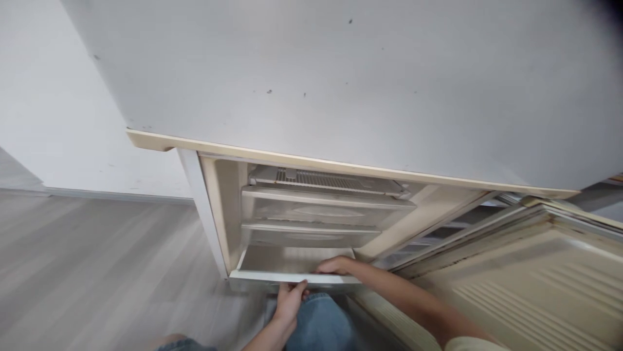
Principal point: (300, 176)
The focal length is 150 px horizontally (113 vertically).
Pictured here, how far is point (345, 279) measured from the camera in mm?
428

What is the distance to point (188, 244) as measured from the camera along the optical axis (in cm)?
72.5

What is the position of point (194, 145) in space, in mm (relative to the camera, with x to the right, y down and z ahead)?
(-82, -32, 117)

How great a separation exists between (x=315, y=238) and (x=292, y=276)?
5.63 inches

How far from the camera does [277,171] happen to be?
357mm

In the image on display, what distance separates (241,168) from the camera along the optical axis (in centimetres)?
26.8

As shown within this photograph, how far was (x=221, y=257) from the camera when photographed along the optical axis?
17.15 inches

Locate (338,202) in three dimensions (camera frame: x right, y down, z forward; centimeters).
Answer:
(8.4, 7.4, 31.8)

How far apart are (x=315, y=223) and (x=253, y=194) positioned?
0.604 ft

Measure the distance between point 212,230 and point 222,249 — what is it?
0.421 ft

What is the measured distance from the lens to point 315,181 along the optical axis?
35.8 centimetres

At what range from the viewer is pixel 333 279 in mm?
422

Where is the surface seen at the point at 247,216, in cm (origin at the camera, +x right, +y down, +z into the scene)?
(-12.2, 12.8, 35.8)

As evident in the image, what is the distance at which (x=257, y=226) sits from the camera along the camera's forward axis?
38.0 cm

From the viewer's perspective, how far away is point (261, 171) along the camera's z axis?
0.34m

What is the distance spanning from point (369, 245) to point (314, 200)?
0.35 m

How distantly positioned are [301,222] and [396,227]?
26.4cm
